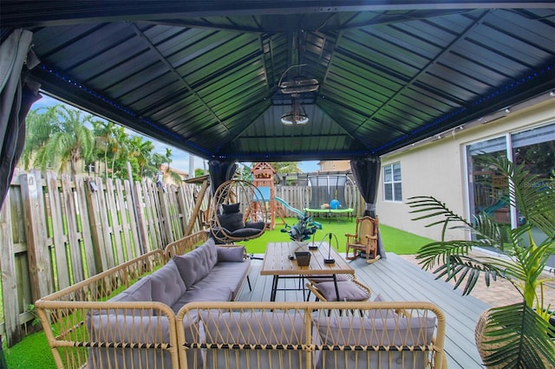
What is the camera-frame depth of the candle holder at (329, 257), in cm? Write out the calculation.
Edges: (329, 232), (332, 264)
Real size across the line of sight: about 38.5 cm
Size in pixels = sqrt((332 - 329)^2 + (264 - 232)^2) = 32 px
Focal length: about 270 px
Distance from the camera = focal length * real size / size in pixels = 270 * 38.5 / 32 = 324.8 cm
